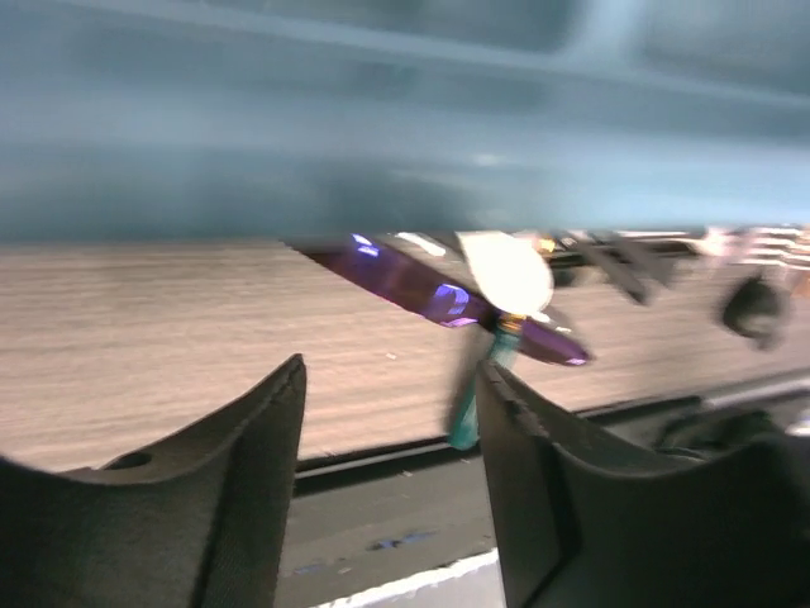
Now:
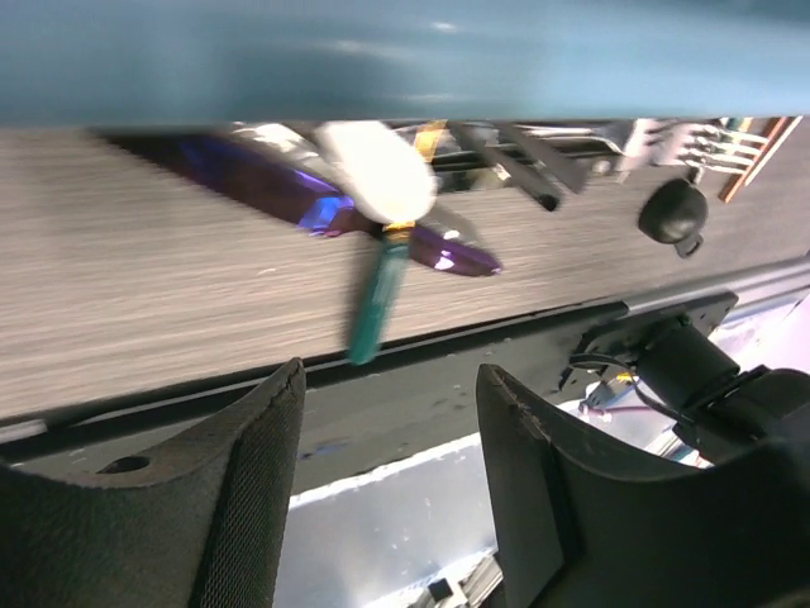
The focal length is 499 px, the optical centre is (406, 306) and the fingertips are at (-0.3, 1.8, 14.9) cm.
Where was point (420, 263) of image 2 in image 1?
[521, 352]
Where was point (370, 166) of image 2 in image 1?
[496, 265]
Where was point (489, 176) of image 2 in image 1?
[586, 273]
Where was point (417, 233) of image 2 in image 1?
[523, 324]
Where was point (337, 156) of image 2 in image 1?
[465, 257]
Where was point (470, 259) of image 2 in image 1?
[564, 348]
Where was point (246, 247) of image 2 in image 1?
[376, 335]
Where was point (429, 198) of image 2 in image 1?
[548, 291]
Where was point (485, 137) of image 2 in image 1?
[588, 240]
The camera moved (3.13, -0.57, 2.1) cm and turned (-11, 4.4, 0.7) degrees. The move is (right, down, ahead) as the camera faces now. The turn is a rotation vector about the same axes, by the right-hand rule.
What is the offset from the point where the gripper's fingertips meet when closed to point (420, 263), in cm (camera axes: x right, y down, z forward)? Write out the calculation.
Same point in image 1: (521, 352)
Lens distortion: small
Without the rotation = (521, 352) rotated by (11, -4.4, -0.7) degrees = (481, 255)
Disparity in x = 481 - 420 = 61 px
Pixels from centre = 481 - 406 = 75 px
Depth = (focal length * move right - pixels from centre * move ahead) / disparity = (499 * 3.13 - 75 * 2.1) / 61 = (1561.87 - 157.5) / 61 = 1404.37 / 61 = 23.0 cm
Right of the camera = (x - centre x) * depth / focal length = (420 - 406) * 23.0 / 499 = 0.6 cm
Down from the camera = (y - centre y) * depth / focal length = (263 - 306) * 23.0 / 499 = -2.0 cm
From the fingertips = (right, down, depth) - fingertips = (0.6, -2.0, 23.0) - (-0.3, 1.8, 14.9) = (0.9, -3.8, 8.1) cm
Is that point where the fingertips would close? no
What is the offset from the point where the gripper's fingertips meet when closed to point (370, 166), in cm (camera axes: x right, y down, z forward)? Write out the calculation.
Same point in image 1: (496, 265)
Lens distortion: small
Without the rotation = (496, 265) rotated by (11, -4.4, -0.7) degrees = (458, 166)
Disparity in x = 458 - 370 = 88 px
Pixels from centre = 458 - 406 = 52 px
Depth = (focal length * move right - pixels from centre * move ahead) / disparity = (499 * 3.13 - 52 * 2.1) / 88 = (1561.87 - 109.2) / 88 = 1452.67 / 88 = 16.5 cm
Right of the camera = (x - centre x) * depth / focal length = (370 - 406) * 16.5 / 499 = -1.2 cm
Down from the camera = (y - centre y) * depth / focal length = (166 - 306) * 16.5 / 499 = -4.6 cm
From the fingertips = (right, down, depth) - fingertips = (-1.2, -4.6, 16.5) - (-0.3, 1.8, 14.9) = (-0.9, -6.4, 1.6) cm
Is that point where the fingertips would close? no
